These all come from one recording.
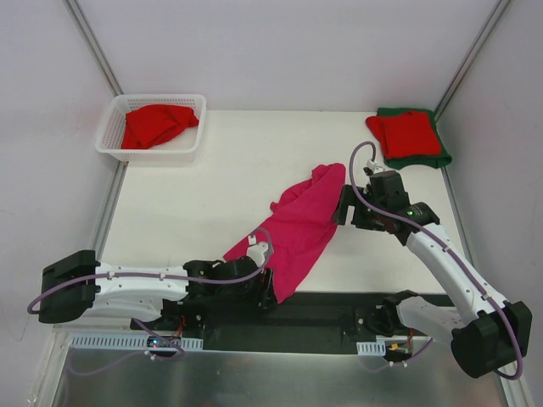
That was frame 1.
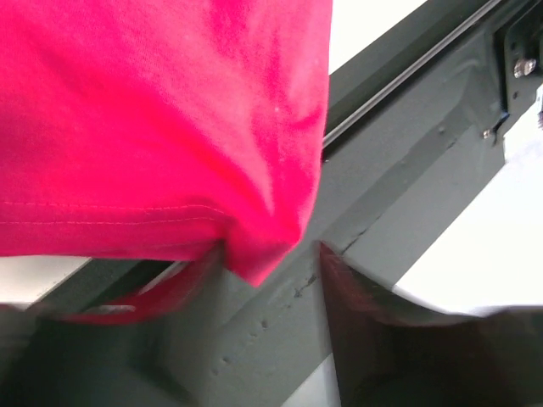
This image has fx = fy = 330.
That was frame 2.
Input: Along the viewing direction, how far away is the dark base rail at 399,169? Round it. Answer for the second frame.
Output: 22 cm.
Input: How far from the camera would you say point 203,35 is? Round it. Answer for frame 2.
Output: 12 cm.
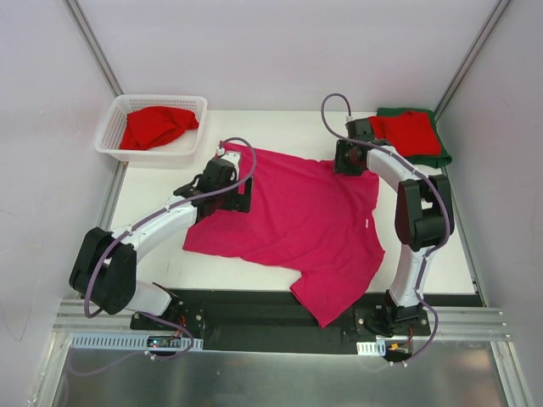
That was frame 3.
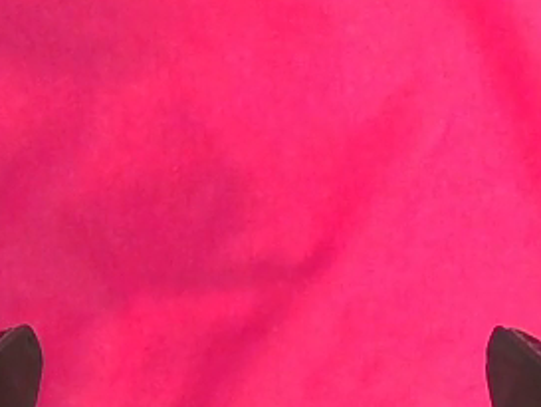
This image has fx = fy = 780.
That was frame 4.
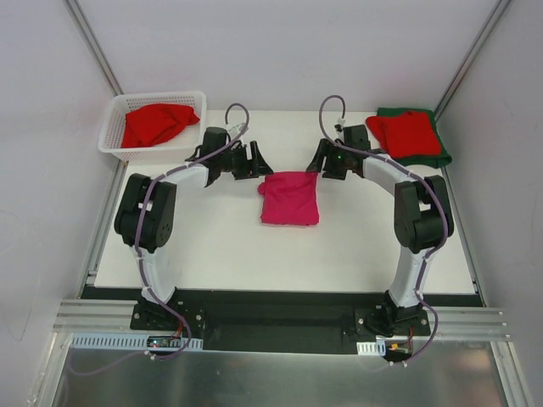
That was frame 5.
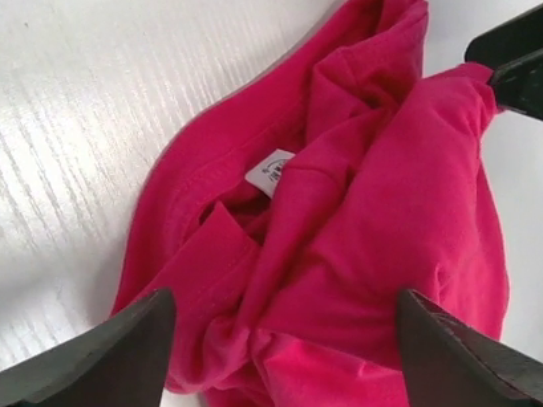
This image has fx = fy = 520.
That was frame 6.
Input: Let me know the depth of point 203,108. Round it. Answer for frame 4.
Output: 22 cm.
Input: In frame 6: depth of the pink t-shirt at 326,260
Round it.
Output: 16 cm.
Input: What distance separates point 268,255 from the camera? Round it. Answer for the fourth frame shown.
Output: 23 cm.
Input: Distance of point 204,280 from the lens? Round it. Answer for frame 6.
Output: 16 cm.
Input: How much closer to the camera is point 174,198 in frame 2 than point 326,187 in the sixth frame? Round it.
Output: 5 cm.
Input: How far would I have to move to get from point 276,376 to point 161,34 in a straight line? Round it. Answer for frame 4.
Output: 10 cm.
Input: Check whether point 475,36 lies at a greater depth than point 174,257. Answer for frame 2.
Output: Yep.
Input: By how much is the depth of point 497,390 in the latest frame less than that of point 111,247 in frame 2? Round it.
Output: 5 cm.
